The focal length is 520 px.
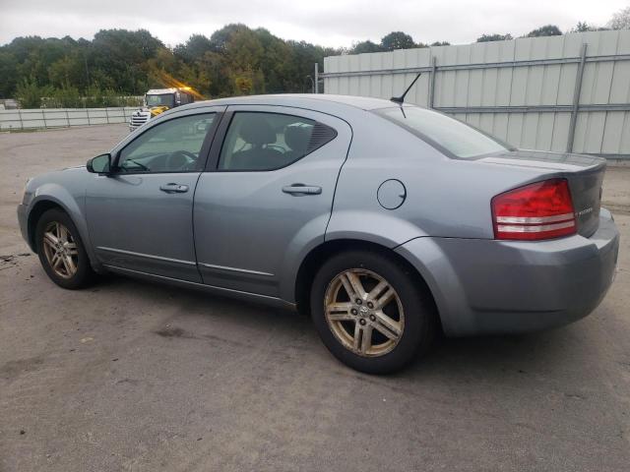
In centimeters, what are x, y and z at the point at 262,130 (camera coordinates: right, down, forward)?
(-34, -68, 332)

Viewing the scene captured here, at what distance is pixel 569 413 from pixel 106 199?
336 centimetres

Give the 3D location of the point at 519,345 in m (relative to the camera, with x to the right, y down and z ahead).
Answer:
(1.30, 0.70, 3.28)

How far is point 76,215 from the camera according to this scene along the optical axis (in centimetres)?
412

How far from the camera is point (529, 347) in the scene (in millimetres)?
3250

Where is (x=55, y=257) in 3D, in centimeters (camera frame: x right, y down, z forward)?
(-224, 18, 446)

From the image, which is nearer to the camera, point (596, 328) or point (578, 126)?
point (596, 328)

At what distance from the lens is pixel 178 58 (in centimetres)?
7531

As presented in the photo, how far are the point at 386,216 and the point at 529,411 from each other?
1.21m

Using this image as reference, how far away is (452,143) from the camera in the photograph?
301 centimetres

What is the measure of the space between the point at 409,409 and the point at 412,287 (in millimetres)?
615

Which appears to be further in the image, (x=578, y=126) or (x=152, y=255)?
(x=578, y=126)

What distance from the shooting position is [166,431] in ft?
8.08

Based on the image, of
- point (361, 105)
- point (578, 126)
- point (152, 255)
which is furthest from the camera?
point (578, 126)

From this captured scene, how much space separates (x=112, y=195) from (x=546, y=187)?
9.80 feet

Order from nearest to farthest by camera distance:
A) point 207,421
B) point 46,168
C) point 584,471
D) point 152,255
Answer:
point 584,471 < point 207,421 < point 152,255 < point 46,168

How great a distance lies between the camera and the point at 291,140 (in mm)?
3172

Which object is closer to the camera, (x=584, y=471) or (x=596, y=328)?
(x=584, y=471)

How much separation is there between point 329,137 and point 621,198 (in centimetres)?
679

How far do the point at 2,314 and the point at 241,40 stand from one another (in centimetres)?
7321

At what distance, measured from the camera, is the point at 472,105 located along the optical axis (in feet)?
38.0

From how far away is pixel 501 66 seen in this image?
433 inches

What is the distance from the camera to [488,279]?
2.49m
